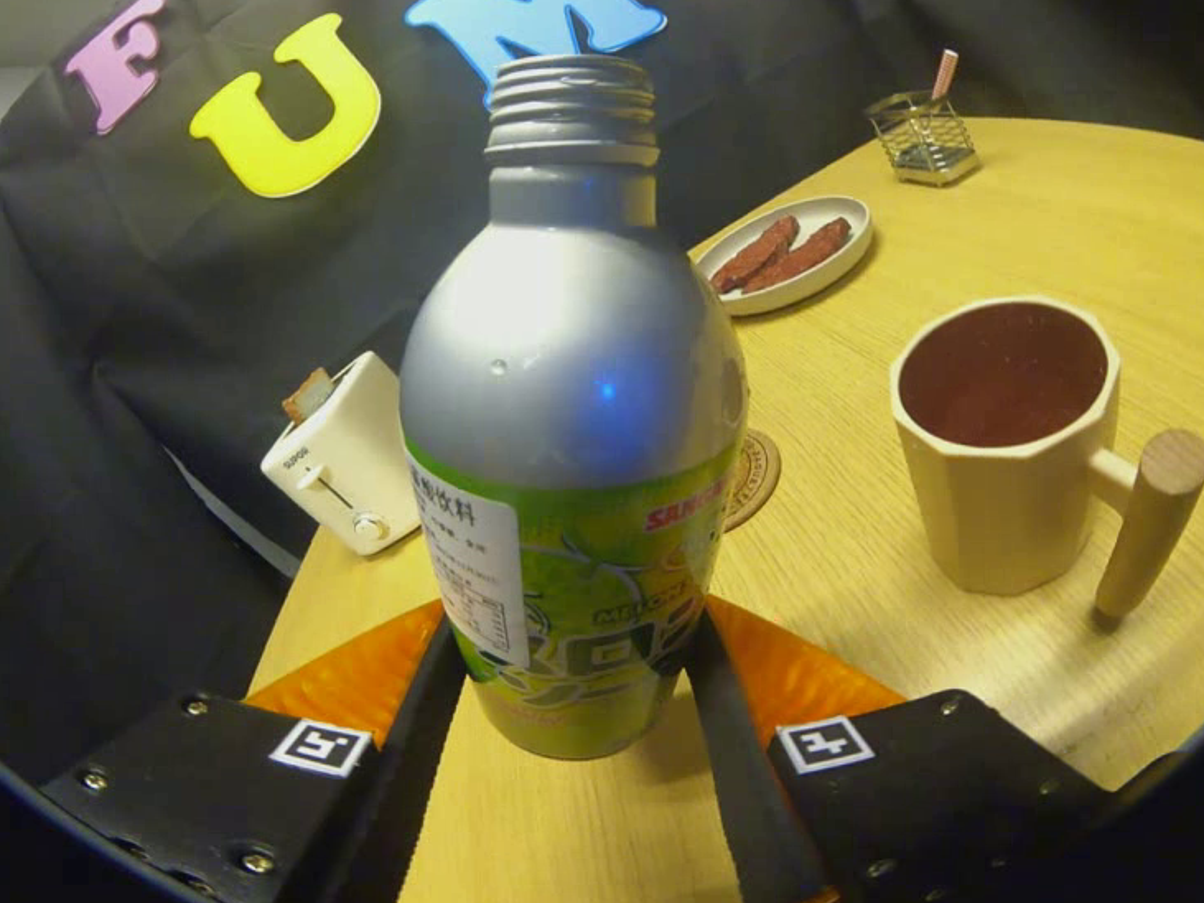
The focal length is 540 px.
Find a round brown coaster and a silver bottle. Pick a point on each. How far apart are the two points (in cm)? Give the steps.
Round brown coaster: at (753, 478), depth ~ 28.4 cm
Silver bottle: at (572, 373), depth ~ 7.3 cm
Offset across the image ~ 11.2 cm
Depth offset = 28.4 - 7.3 = 21.1 cm
Distance = sqrt(offset across the image**2 + depth offset**2) = sqrt(11.2**2 + 21.1**2) = 23.9 cm
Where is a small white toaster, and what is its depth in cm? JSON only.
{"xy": [346, 455], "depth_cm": 42.3}
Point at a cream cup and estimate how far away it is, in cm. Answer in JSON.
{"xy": [1000, 463], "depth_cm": 10.5}
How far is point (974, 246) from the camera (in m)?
0.330
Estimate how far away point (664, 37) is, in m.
0.640
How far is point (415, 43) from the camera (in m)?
0.608
